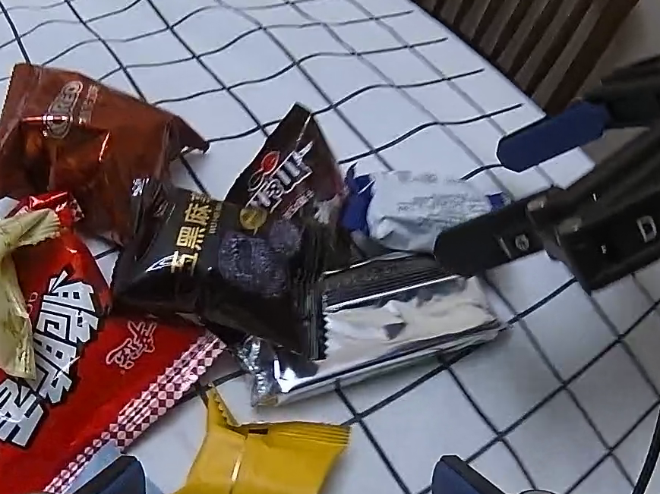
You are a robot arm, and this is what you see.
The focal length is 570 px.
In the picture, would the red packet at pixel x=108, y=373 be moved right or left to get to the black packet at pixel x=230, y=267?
right
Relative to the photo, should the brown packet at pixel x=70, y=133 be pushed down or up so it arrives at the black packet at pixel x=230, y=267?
down
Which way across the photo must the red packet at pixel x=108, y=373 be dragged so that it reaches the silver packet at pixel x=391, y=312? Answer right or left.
right
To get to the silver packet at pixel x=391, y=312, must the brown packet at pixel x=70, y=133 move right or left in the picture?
right
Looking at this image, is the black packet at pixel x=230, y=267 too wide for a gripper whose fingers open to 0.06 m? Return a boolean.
false
